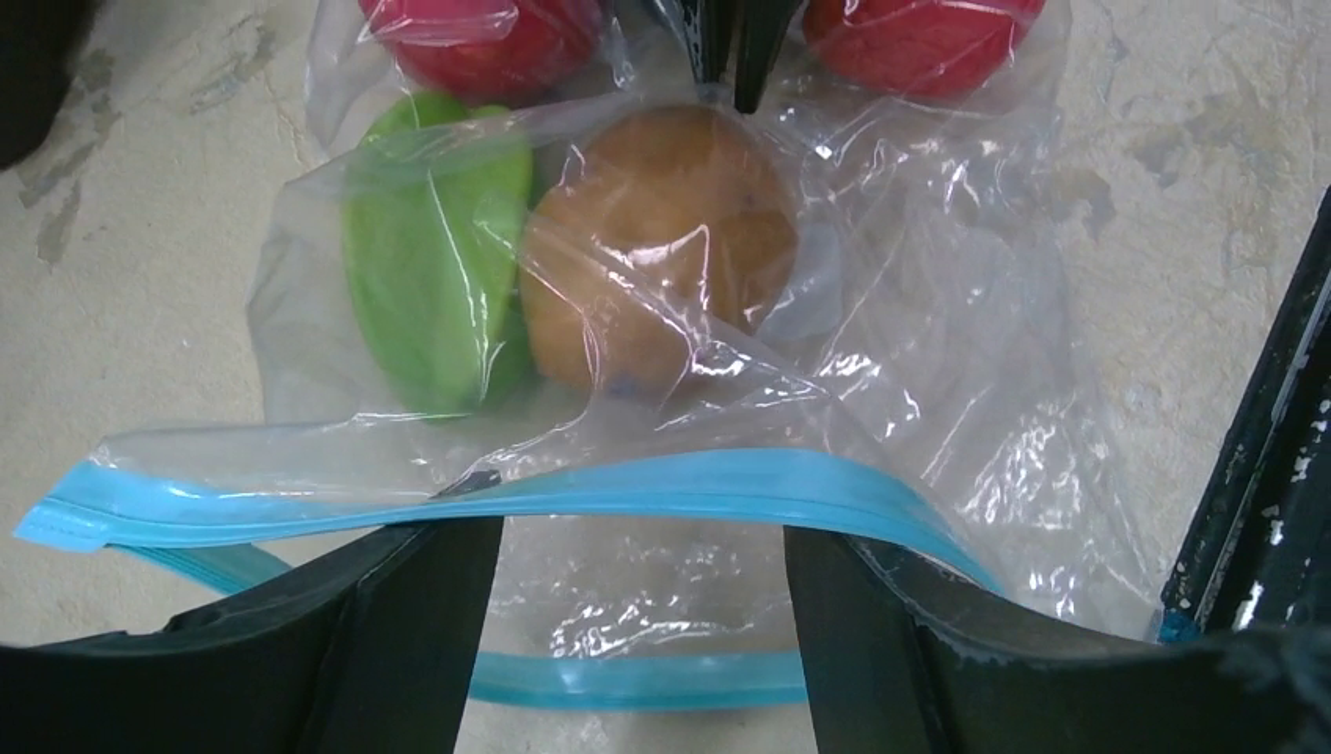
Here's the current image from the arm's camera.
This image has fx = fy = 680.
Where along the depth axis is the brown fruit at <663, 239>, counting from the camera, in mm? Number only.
162
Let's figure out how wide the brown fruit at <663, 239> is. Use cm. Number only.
5.4
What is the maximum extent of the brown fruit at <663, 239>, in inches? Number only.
3.2
